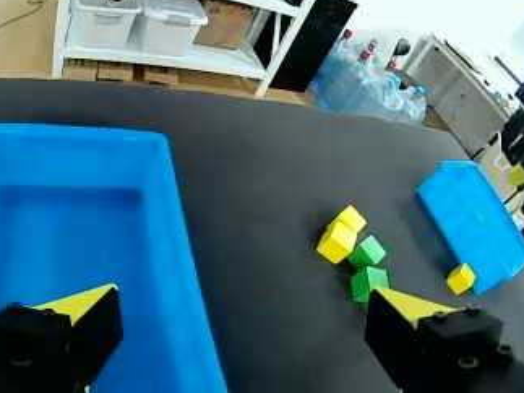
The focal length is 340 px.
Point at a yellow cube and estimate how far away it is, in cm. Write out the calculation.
Location: (336, 244)
Opposite edges: (326, 259), (348, 226)
Size in the image = sqrt((348 - 326)^2 + (259 - 226)^2) = 40 px
Physical size ≈ 4.3 cm
Distance = focal length * physical size / size in the image = 340 * 4.3 / 40 = 36.5 cm
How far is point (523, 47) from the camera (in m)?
2.321
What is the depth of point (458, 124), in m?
2.643
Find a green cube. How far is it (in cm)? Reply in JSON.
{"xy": [373, 276], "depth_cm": 33.3}
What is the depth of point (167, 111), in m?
0.422
